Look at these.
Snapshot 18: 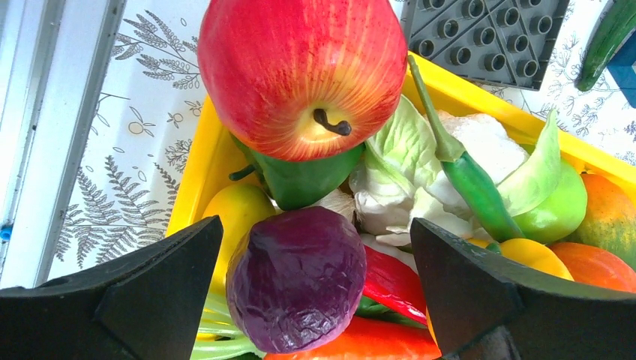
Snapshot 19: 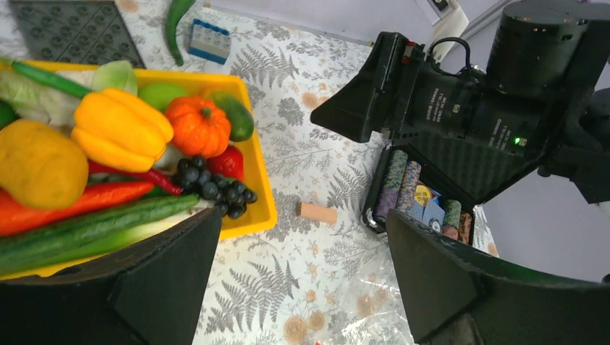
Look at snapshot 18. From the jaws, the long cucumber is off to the right as seen in the photo.
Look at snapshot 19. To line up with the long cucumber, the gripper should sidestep left.
